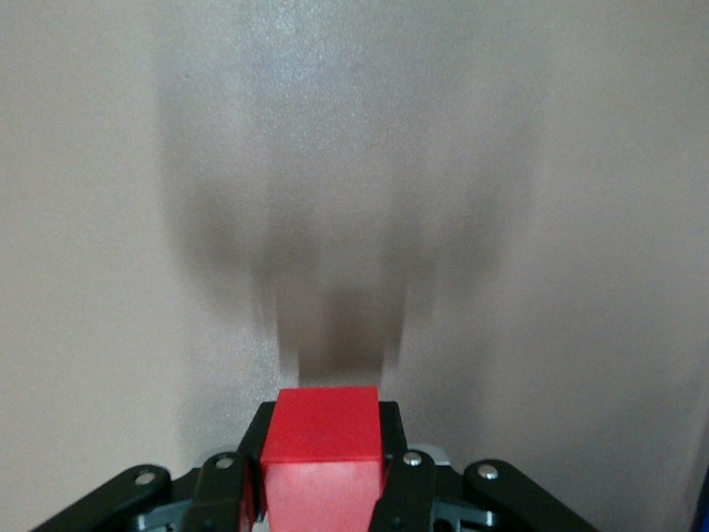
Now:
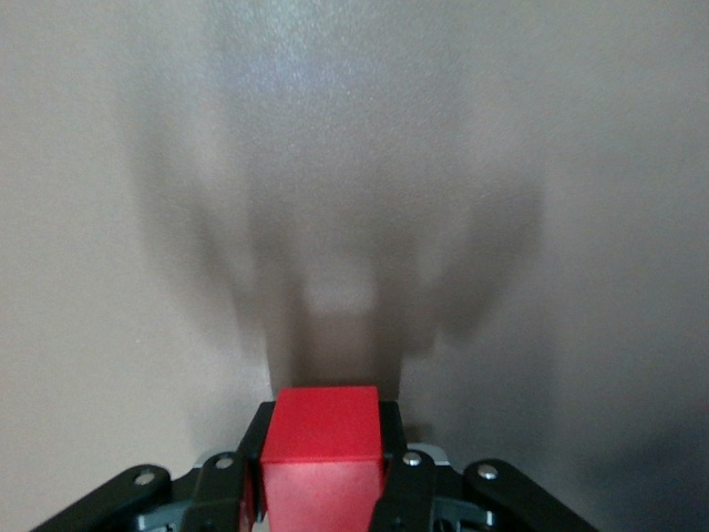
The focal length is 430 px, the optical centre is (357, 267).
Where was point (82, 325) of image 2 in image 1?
[131, 397]
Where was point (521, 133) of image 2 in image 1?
[524, 284]
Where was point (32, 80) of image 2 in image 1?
[130, 196]
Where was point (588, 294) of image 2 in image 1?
[561, 410]
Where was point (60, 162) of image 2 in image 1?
[139, 262]
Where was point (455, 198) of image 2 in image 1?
[466, 327]
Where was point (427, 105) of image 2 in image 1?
[454, 255]
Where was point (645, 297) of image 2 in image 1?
[605, 417]
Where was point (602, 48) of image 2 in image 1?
[593, 228]
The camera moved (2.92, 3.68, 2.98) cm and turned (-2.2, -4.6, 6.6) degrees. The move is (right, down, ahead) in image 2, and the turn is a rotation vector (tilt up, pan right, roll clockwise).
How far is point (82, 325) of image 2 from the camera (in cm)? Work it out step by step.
In image 1: (131, 397)
Lens distortion: small
Without the rotation = (131, 397) rotated by (2.2, 4.6, -6.6) degrees = (190, 397)
Parallax in x = 190 - 82 = 108 px
Pixels from centre = 190 - 357 = -167 px
Depth = (focal length * move right - pixels from centre * move ahead) / parallax = (430 * 2.92 - (-167) * 2.98) / 108 = (1255.6 - (-497.66)) / 108 = 1753.26 / 108 = 16.2 cm
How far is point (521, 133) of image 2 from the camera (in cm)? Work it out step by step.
In image 1: (524, 284)
Lens distortion: small
Without the rotation = (524, 284) rotated by (2.2, 4.6, -6.6) degrees = (565, 246)
Parallax in y = 246 - 133 = 113 px
Pixels from centre = 246 - 267 = -21 px
Depth = (focal length * move down - pixels from centre * move ahead) / parallax = (430 * 3.68 - (-21) * 2.98) / 113 = (1582.4 - (-62.58)) / 113 = 1644.98 / 113 = 14.6 cm
